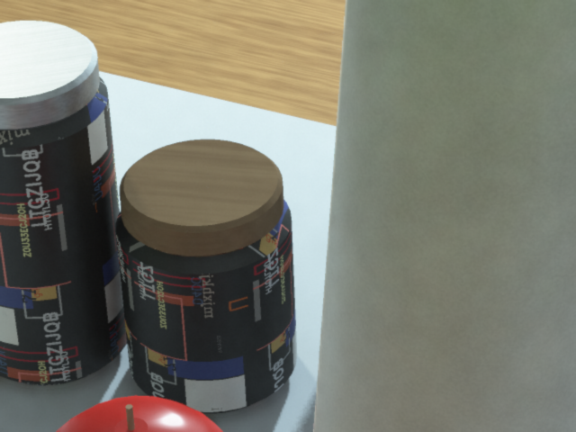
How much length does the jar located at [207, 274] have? Approx. 114 mm.
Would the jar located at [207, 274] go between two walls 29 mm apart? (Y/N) N.
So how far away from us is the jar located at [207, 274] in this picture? Approx. 825 mm.
